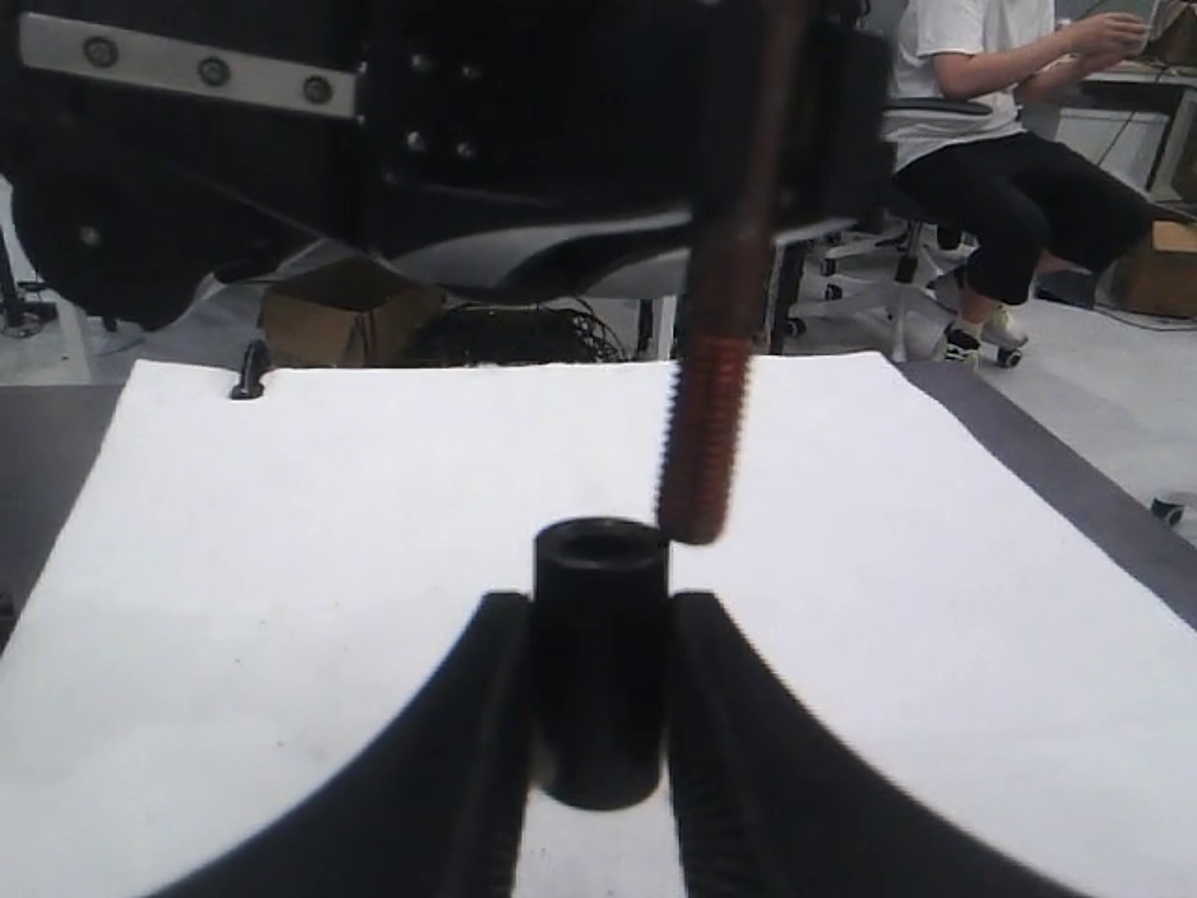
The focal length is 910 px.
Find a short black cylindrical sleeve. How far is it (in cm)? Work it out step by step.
Pixel: (599, 582)
Edges: (599, 517), (599, 811)
Size in the image = 811 - 517 = 294 px
Real size ≈ 3.5 cm
Distance = focal length * real size / size in the image = 910 * 3.5 / 294 = 10.8 cm
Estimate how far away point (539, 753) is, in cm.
11.3
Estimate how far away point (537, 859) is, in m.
0.349
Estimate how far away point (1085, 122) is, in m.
3.157
